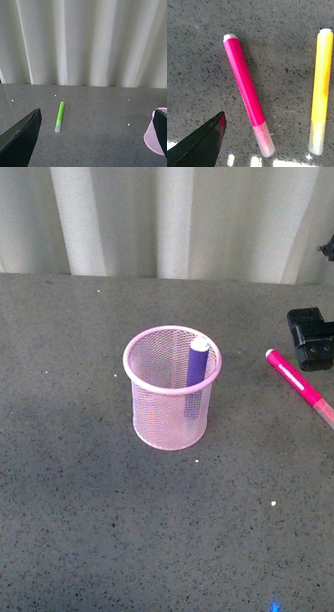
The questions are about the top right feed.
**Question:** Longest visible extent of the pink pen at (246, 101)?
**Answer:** 14 centimetres.

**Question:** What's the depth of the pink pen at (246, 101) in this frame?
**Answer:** 14 centimetres.

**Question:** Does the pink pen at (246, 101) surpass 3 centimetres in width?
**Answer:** No.

